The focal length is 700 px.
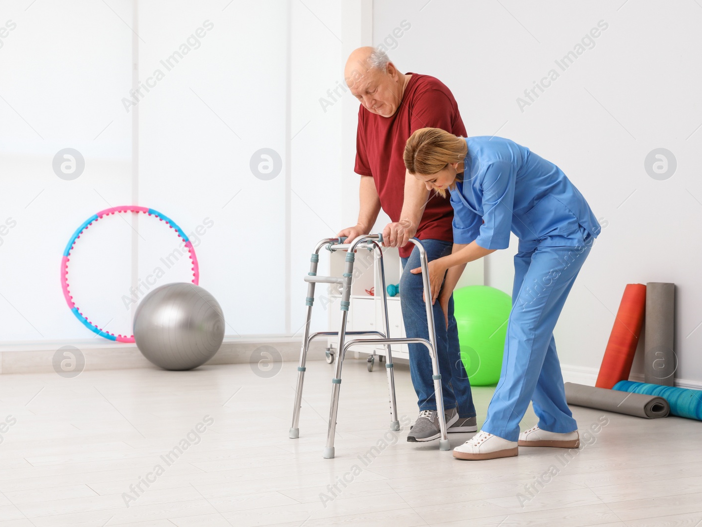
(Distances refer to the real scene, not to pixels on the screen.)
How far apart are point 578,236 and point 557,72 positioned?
2.17 meters

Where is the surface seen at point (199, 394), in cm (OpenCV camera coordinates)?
(-84, 73, 392)

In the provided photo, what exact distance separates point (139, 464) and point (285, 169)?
410 centimetres

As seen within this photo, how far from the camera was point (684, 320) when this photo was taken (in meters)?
3.34

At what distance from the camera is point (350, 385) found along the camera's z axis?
14.1ft

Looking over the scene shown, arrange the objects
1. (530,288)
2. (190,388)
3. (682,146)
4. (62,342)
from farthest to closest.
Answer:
(62,342) > (190,388) > (682,146) > (530,288)

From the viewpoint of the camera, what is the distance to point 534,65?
14.1 feet

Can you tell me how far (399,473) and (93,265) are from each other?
4.02 m

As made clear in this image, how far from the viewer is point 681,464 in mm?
2256

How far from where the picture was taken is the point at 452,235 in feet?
8.69

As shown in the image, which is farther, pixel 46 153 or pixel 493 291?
pixel 46 153

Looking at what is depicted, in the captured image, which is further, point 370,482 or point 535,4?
point 535,4

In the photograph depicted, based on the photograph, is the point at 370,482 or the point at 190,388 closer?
the point at 370,482

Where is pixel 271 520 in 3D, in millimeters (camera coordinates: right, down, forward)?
(-191, 620, 1699)

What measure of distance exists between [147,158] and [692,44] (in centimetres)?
404

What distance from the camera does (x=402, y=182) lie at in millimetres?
2680

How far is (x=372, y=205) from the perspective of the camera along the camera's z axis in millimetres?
2909

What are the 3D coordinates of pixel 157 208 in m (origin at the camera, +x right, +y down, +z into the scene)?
(-1.56, -0.44, 5.69)

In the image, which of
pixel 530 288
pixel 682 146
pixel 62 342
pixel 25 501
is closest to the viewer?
pixel 25 501

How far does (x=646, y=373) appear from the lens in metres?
3.42

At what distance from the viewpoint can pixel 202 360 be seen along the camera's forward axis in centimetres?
498

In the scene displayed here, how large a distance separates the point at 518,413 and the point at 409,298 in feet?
1.90

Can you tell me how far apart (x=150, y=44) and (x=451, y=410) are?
429cm
